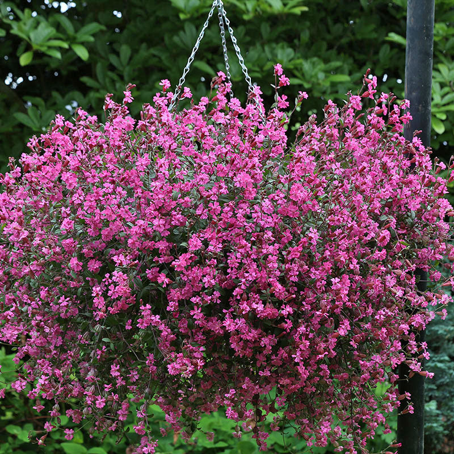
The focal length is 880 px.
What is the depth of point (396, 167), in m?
1.55
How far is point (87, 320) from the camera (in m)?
1.47
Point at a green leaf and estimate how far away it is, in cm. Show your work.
Pixel: (91, 28)
Edges: (77, 32), (104, 26)
Apparent span = √((104 - 77)² + (32 - 26)²) = 28 px
Real span ≈ 7.0 cm
Depth = focal length × real span / apparent span = 880 × 7.0 / 28 = 220.0 cm
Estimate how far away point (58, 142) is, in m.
1.52
